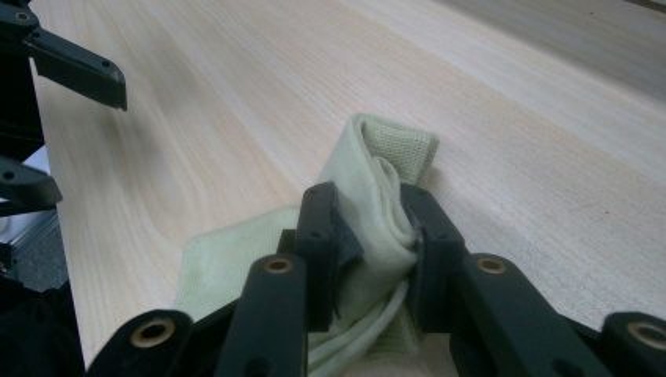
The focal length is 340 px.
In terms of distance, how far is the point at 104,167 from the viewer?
0.631 ft

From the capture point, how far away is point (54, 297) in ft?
0.98

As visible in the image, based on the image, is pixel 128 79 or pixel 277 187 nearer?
pixel 277 187

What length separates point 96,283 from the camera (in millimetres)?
156

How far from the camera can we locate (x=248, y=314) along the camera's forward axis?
54 millimetres

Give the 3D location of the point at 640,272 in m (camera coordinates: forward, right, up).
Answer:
(0.090, 0.082, -0.022)

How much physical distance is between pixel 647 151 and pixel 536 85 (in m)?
0.04

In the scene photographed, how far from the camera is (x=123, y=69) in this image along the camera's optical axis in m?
0.23

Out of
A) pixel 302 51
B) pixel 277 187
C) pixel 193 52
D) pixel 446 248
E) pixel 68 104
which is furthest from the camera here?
pixel 68 104

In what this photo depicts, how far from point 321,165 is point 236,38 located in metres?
0.11

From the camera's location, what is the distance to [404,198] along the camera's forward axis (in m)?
0.09

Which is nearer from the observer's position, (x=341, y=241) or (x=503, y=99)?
(x=341, y=241)

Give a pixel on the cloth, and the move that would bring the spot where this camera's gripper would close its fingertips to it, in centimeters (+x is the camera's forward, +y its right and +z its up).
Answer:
(382, 168), offset (-1.7, 0.5, 1.2)

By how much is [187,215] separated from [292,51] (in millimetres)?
99

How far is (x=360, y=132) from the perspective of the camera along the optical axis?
9.6cm

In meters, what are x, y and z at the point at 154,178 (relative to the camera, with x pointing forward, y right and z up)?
(0.174, -0.091, 0.005)

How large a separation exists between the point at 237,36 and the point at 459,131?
0.477ft

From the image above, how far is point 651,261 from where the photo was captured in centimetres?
9.0
